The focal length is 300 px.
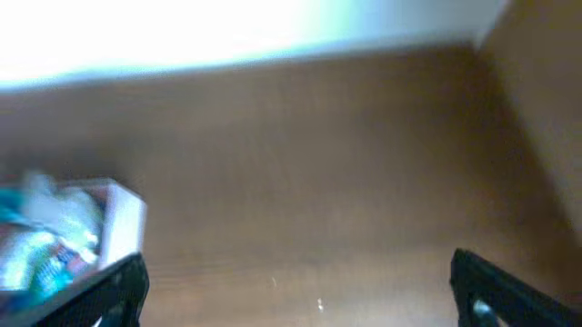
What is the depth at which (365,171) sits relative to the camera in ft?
1.777

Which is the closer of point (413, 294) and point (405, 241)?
point (413, 294)

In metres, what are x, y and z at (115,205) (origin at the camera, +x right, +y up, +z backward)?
(-0.235, -0.059, -0.401)

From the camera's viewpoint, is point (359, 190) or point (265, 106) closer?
point (359, 190)

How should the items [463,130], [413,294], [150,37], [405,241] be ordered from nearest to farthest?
[413,294] → [405,241] → [150,37] → [463,130]

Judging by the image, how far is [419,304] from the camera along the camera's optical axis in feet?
1.465

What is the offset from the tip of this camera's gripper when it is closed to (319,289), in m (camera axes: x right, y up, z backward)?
(0.048, -0.161, -0.360)

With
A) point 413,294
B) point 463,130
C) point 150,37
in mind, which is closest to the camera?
point 413,294

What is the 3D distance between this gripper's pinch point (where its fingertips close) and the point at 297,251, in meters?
0.400

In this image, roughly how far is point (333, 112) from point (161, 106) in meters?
0.350

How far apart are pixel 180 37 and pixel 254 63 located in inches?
5.95

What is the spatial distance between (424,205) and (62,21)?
0.675 m

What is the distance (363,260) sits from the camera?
474mm

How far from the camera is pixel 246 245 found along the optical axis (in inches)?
18.97

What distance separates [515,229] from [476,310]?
0.540 meters

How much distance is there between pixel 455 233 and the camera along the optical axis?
494mm

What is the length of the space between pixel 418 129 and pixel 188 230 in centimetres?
46.9

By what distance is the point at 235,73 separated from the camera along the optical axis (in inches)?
24.71

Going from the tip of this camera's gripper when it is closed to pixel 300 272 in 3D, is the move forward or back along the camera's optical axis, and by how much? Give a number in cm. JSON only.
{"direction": "forward", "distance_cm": 37.1}

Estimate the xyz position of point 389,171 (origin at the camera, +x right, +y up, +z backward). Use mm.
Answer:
(186, -16, -542)

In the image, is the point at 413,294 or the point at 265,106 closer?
the point at 413,294

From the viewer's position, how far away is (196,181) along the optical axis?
1.738 ft

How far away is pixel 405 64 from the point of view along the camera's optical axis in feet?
2.113

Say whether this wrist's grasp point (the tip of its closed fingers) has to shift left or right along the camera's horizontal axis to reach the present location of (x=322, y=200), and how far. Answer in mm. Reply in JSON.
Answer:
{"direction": "right", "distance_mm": 60}

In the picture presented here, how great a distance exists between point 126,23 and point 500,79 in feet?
2.321

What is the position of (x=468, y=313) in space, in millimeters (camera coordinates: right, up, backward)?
(51, -43, -83)

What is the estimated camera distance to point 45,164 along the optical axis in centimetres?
54.0
